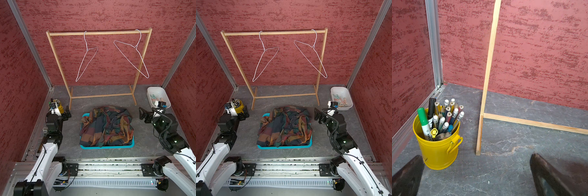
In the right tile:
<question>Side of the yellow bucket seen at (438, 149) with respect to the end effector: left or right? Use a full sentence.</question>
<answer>Relative to the end effector, the yellow bucket seen at (438, 149) falls on the left.</answer>
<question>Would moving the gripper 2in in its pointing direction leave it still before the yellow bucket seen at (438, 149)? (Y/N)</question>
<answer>Y</answer>
